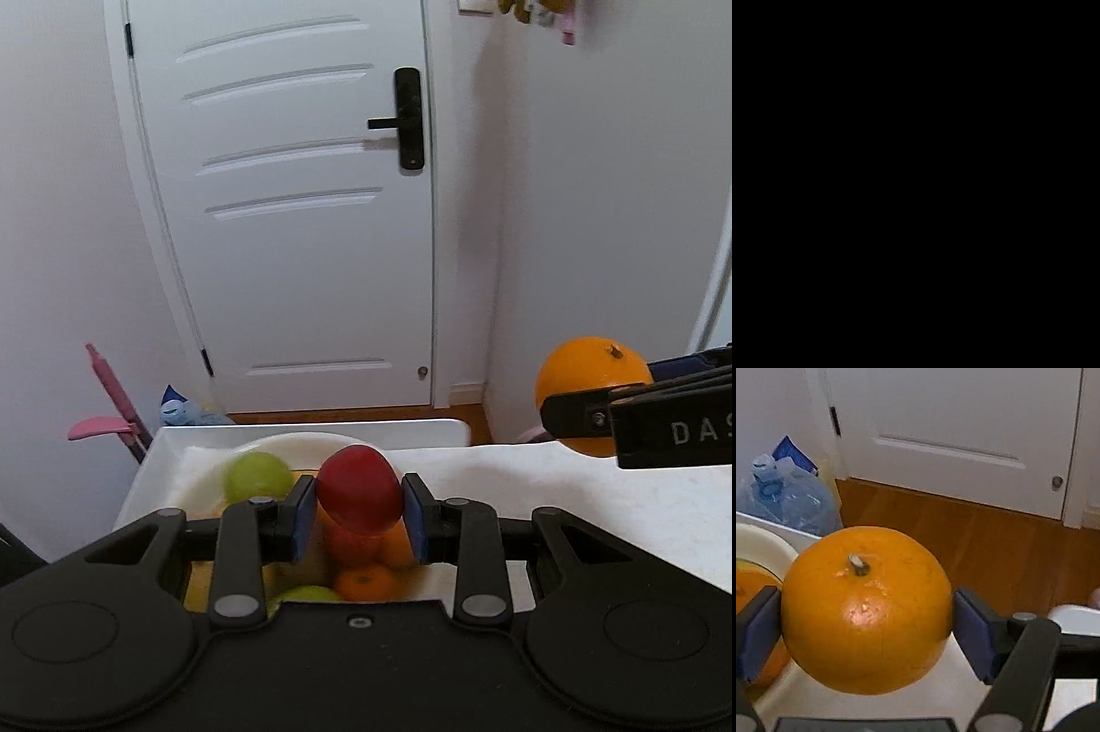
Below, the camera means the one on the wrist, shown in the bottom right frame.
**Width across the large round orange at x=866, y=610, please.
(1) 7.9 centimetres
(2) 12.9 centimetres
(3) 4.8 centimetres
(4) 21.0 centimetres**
3

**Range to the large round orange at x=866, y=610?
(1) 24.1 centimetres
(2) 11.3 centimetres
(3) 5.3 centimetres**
2

